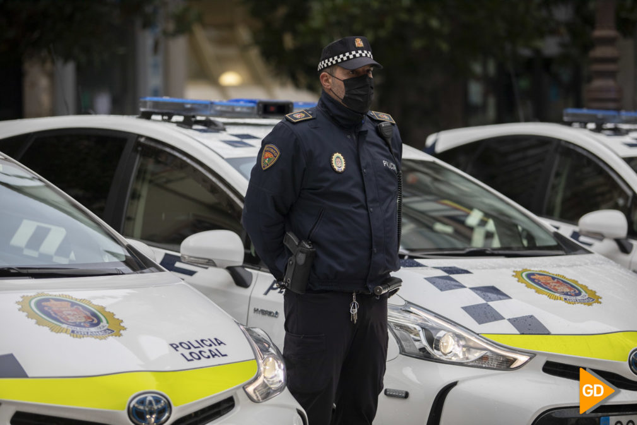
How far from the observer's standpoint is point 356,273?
20.9ft

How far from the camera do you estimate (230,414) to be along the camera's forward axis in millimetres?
5320

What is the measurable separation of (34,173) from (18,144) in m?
2.45

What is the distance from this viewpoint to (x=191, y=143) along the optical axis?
8.31m

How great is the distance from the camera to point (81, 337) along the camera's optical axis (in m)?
5.14

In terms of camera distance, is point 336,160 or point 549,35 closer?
point 336,160

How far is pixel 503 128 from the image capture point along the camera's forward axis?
12398 mm

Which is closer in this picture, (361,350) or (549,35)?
(361,350)

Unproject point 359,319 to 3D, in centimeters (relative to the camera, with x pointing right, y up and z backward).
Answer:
(15, -38, -650)

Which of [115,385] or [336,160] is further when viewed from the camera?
[336,160]

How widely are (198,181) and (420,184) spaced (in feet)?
5.01

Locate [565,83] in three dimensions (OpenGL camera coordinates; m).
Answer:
(5.37, 2.80, -39.16)

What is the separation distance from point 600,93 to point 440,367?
10.5 metres

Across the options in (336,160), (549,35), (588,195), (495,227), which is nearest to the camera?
(336,160)

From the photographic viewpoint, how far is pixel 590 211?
10.8m

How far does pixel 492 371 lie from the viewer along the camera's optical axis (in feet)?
22.2

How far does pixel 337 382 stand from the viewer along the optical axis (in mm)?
6543

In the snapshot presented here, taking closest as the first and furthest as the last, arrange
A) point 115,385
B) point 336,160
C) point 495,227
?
point 115,385 < point 336,160 < point 495,227

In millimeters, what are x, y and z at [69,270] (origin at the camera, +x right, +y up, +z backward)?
(-840, -196, -6086)

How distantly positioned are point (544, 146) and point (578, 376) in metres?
4.70

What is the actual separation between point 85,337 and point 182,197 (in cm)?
328

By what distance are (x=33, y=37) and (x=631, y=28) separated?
958 centimetres

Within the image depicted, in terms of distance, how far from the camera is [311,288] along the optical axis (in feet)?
21.1
